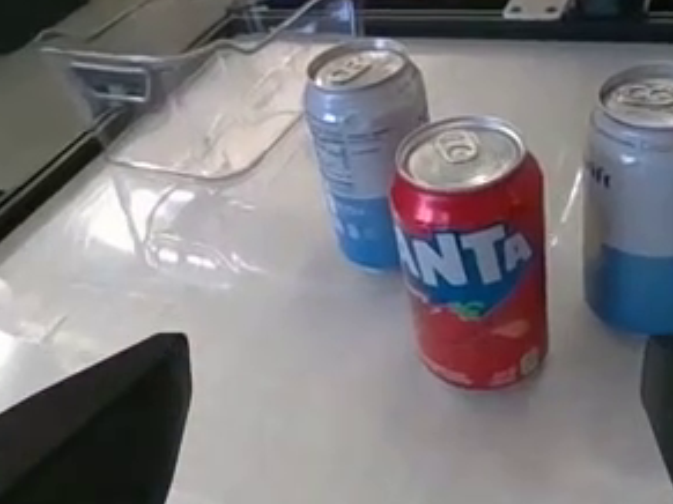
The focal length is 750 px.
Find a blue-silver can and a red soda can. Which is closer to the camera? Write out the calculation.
Blue-silver can: pixel (366, 109), depth: about 38.0 cm
Red soda can: pixel (470, 176), depth: about 29.6 cm
Comparison: 29.6 < 38.0
Answer: red soda can
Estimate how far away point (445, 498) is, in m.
0.321
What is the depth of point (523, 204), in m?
0.299
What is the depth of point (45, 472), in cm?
6.7
